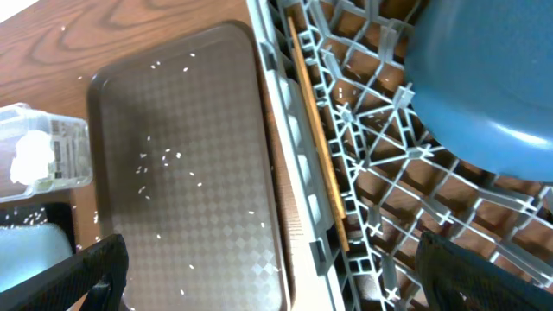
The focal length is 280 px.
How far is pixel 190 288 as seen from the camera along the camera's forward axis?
39.7 centimetres

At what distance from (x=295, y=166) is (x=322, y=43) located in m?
0.16

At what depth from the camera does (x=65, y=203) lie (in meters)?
0.48

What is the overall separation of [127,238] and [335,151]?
1.145ft

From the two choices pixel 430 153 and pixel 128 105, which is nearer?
pixel 430 153

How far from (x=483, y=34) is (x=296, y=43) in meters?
0.18

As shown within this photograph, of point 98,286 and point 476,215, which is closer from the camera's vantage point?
point 98,286

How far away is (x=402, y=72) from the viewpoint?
0.31 m

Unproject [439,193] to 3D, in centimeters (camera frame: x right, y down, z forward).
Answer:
(17.4, 4.1, 29.2)

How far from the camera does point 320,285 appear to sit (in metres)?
0.24

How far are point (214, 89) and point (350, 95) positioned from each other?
0.599 feet

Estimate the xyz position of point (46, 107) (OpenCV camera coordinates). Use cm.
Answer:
(-41.9, -8.6, 51.1)

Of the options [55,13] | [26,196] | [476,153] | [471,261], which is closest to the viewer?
[471,261]

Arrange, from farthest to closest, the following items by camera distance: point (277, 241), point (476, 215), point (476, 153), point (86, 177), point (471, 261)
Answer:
point (86, 177) > point (277, 241) > point (476, 215) > point (476, 153) > point (471, 261)

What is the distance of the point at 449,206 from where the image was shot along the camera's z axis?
0.29m

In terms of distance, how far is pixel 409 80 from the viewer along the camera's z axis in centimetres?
24.8

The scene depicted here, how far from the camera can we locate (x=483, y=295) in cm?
6.4

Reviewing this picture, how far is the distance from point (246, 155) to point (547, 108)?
28.7cm

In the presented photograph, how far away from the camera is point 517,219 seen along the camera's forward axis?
0.26 metres

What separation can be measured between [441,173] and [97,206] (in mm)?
501

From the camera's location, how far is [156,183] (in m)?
0.42

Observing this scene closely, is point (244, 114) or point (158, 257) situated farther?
point (158, 257)

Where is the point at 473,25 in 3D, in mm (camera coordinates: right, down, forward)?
(149, -96, 208)
